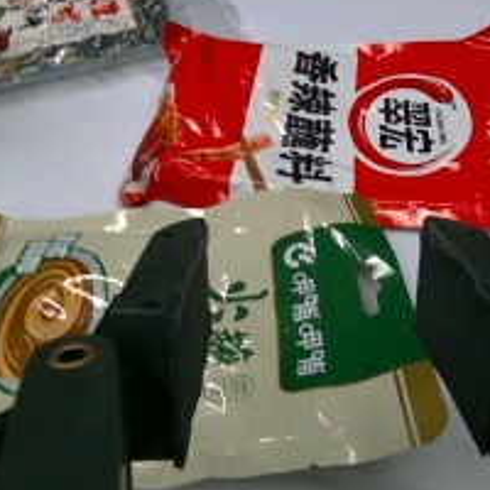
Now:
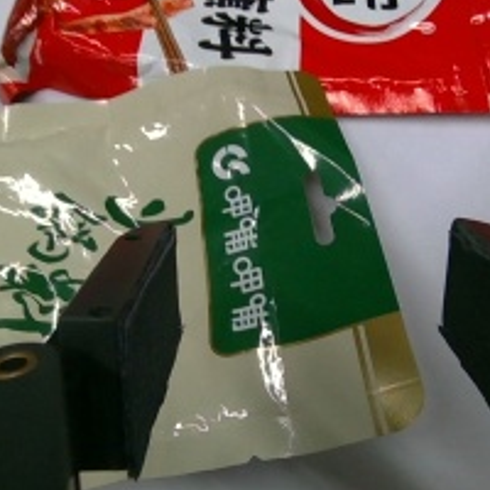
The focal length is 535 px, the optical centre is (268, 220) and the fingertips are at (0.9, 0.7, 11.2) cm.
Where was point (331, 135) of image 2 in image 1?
[378, 239]
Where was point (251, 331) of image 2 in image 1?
[312, 376]
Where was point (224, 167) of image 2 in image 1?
[293, 258]
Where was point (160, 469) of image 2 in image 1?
[236, 471]
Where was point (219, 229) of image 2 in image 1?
[288, 303]
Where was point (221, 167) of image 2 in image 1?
[291, 258]
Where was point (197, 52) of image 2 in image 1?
[275, 177]
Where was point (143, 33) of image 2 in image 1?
[235, 162]
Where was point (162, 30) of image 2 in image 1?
[249, 161]
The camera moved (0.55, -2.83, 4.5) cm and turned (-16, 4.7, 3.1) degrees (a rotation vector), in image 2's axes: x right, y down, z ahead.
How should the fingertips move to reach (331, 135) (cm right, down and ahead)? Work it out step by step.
Same point in image 1: (378, 239)
Lens distortion: small
Without the rotation = (378, 239) rotated by (16, -4.7, -3.1) degrees = (332, 83)
Parallax in y = 83 - 135 = -52 px
Pixels from centre = 83 - 220 = -137 px
Depth = (focal length * move down - pixels from centre * move ahead) / parallax = (535 * (-2.83) - (-137) * 4.5) / (-52) = (-1514.05 - (-616.5)) / (-52) = -897.55 / (-52) = 17.3 cm
Right of the camera = (x - centre x) * depth / focal length = (331 - 268) * 17.3 / 535 = 2.0 cm
Down from the camera = (y - centre y) * depth / focal length = (135 - 220) * 17.3 / 535 = -2.7 cm
Offset = (right, down, depth) - fingertips = (2.0, -2.7, 17.3) - (0.9, 0.7, 11.2) = (1.1, -3.4, 6.1) cm
Is that point where the fingertips would close? no
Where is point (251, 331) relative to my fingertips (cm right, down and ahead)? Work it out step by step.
Same point in image 1: (312, 376)
Lens distortion: small
Without the rotation = (312, 376) rotated by (16, -4.7, -3.1) degrees = (271, 221)
Parallax in y = 221 - 331 = -110 px
Pixels from centre = 221 - 220 = 1 px
Depth = (focal length * move down - pixels from centre * move ahead) / parallax = (535 * (-2.83) - 1 * 4.5) / (-110) = (-1514.05 - 4.5) / (-110) = -1518.55 / (-110) = 13.8 cm
Right of the camera = (x - centre x) * depth / focal length = (251 - 268) * 13.8 / 535 = -0.4 cm
Down from the camera = (y - centre y) * depth / focal length = (331 - 220) * 13.8 / 535 = 2.9 cm
Offset = (right, down, depth) - fingertips = (-0.4, 2.9, 13.8) - (0.9, 0.7, 11.2) = (-1.3, 2.2, 2.6) cm
Is that point where the fingertips would close? no
